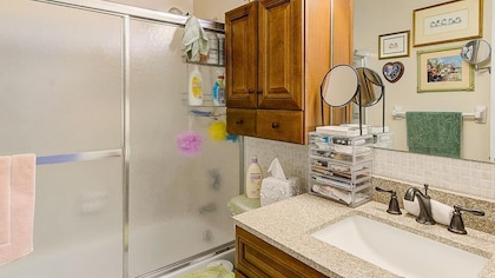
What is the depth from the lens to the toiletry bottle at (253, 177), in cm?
170.7
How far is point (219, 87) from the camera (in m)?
1.874
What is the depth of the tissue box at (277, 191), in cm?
146.1
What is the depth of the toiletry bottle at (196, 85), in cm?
181.6
